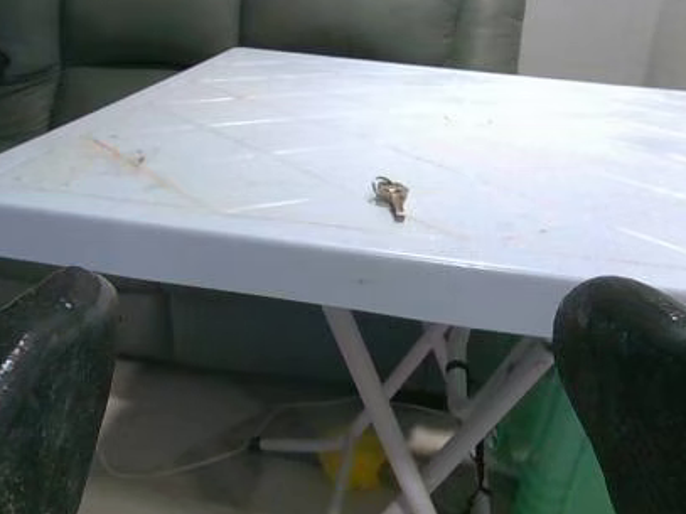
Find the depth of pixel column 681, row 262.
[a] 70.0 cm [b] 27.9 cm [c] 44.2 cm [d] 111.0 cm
c
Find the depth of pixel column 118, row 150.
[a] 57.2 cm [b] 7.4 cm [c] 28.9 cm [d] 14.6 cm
a
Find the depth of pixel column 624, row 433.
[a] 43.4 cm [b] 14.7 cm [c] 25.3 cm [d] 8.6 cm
d
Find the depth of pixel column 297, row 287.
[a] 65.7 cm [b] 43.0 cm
b
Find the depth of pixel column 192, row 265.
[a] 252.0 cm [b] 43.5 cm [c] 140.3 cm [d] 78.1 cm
b
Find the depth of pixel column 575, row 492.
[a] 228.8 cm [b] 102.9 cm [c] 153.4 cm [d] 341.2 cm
b
